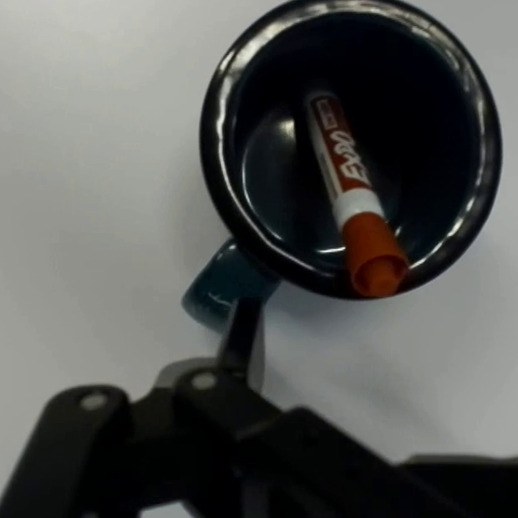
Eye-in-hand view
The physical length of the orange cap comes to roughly 1.2 inches.
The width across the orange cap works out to 0.7 inches.
